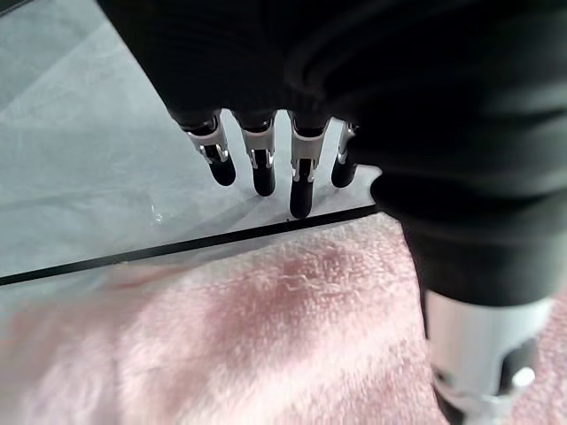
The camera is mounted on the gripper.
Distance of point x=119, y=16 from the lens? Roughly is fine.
6 cm.
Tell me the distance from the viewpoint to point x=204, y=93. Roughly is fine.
8 cm.
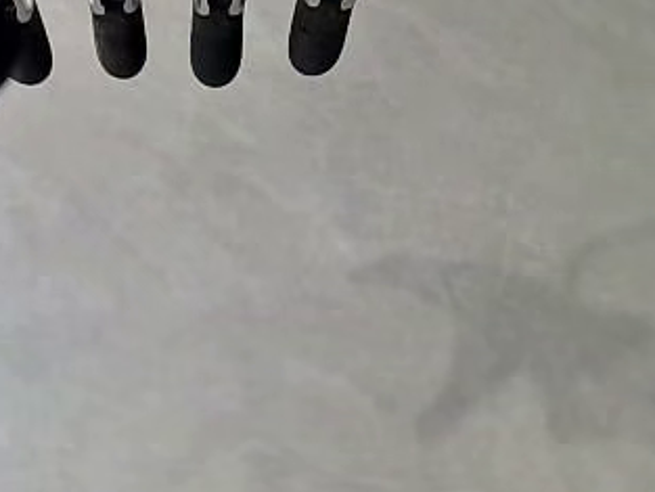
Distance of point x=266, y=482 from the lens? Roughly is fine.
39 cm.
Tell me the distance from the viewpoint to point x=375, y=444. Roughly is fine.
43 cm.
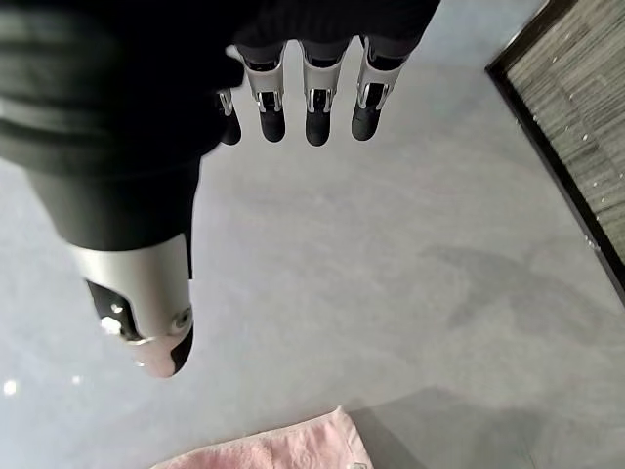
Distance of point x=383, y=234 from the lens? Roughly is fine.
48 cm.
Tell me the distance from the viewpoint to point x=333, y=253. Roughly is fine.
45 cm.
